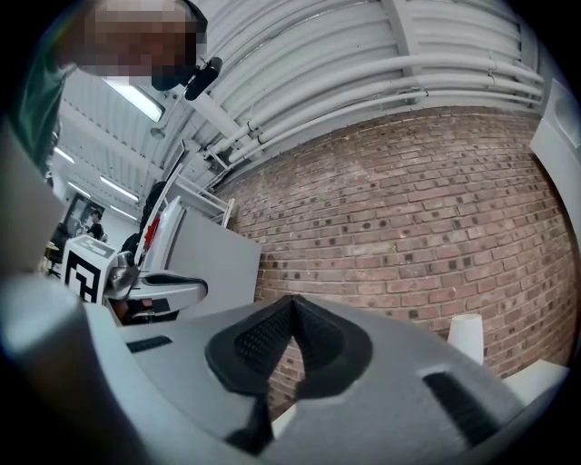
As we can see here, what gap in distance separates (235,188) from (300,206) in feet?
3.564

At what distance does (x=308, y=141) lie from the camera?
1.206 meters

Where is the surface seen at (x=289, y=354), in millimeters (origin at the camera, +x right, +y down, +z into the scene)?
(-16, 657, 555)

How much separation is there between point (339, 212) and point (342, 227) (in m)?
0.092

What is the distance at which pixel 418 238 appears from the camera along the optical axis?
0.480 metres

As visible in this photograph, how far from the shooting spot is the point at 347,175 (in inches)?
31.87

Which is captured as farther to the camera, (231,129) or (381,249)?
(231,129)

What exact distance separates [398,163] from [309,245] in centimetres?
72.5

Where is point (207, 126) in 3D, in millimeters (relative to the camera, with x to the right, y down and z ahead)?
(-1108, -1319, 1374)

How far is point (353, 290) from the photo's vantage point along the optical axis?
552 mm

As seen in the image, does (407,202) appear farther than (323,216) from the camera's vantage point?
No

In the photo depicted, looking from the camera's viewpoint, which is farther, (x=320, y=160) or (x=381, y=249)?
(x=320, y=160)

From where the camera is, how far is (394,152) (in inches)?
26.90

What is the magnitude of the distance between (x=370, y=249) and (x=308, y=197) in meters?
0.517

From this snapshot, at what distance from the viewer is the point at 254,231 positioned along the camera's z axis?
1068 millimetres

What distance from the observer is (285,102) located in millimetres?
885

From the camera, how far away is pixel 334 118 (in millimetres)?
1005

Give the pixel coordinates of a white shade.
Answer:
[467,338]
